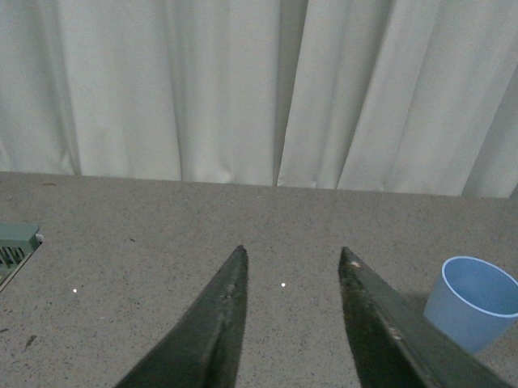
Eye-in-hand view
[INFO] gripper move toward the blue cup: right: 25 centimeters / down: 21 centimeters / forward: 18 centimeters
